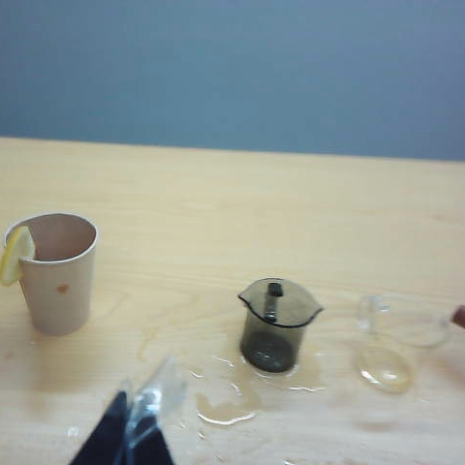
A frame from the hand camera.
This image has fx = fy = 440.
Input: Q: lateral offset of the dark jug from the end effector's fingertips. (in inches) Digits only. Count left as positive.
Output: -3
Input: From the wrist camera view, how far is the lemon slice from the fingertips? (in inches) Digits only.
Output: 10
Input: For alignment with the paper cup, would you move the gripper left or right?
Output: left
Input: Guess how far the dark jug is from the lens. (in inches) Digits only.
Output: 14
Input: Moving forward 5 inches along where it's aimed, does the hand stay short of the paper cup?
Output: Yep.
